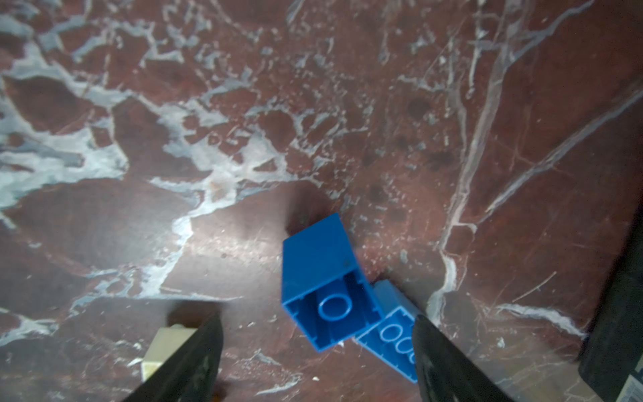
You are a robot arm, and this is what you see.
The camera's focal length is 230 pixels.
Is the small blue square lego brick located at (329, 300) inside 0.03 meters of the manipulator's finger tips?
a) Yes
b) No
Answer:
a
